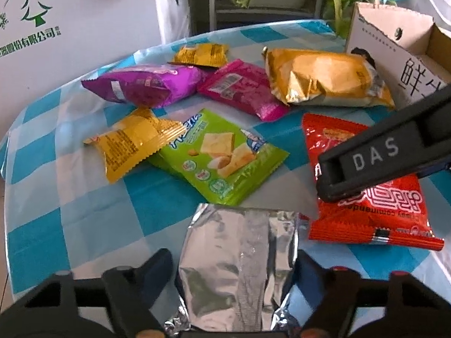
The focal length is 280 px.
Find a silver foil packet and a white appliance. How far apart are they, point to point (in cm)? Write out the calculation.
Silver foil packet: at (235, 256), depth ≈ 12.4 cm
White appliance: at (29, 30), depth ≈ 28.5 cm
Offset across the image ≈ 40.9 cm
Depth offset = 28.5 - 12.4 = 16.1 cm
Straight-line distance = sqrt(offset across the image^2 + depth offset^2) = sqrt(40.9^2 + 16.1^2) = 44.0 cm
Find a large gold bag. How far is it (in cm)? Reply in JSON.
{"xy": [325, 75], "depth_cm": 21.2}
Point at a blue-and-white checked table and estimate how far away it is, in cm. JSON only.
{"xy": [93, 207], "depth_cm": 18.4}
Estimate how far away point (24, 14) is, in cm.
25.9
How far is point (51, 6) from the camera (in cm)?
26.4
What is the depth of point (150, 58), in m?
0.33
